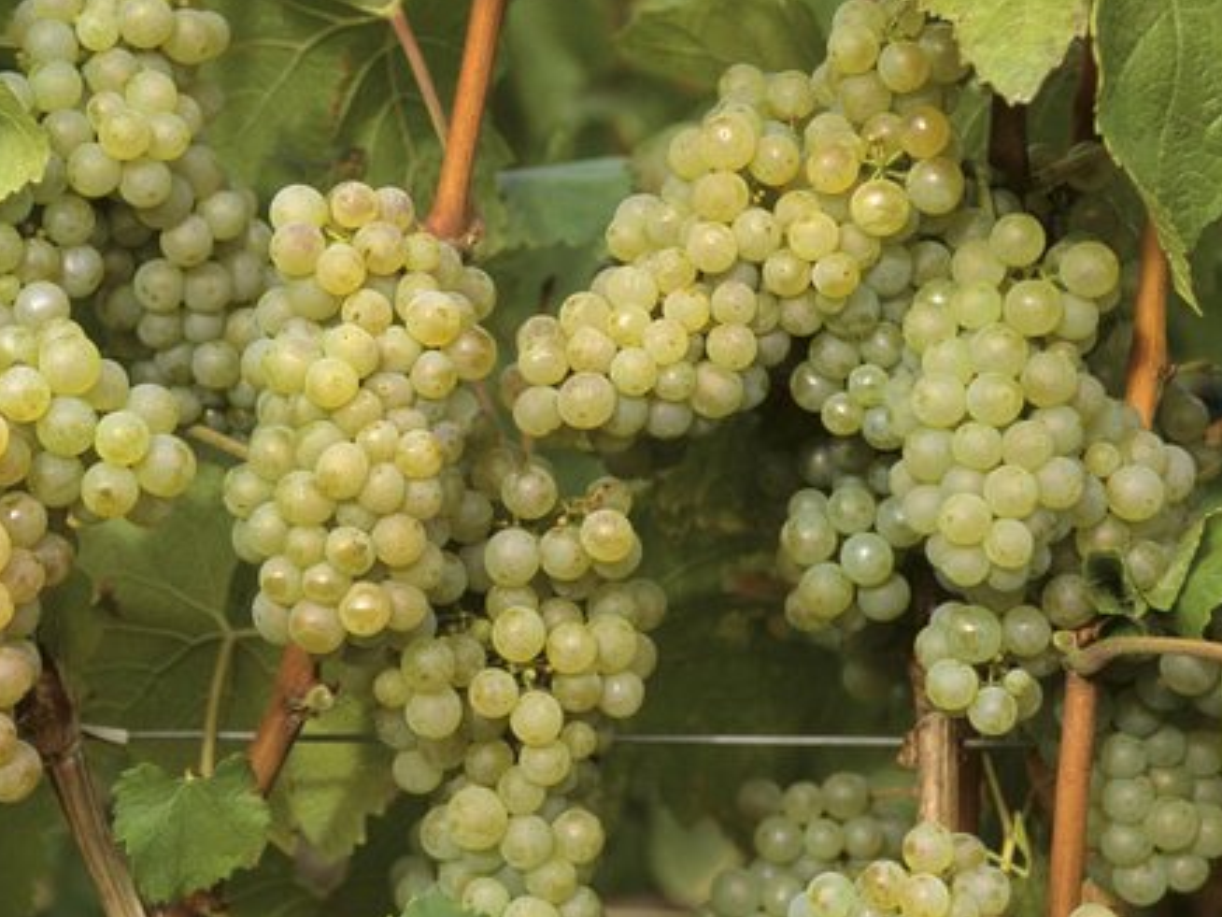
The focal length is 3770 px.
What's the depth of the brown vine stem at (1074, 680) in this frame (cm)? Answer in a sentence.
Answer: It's 92.8 cm away.
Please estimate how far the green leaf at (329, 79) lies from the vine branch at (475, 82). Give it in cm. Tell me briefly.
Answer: Just about 12.8 cm.
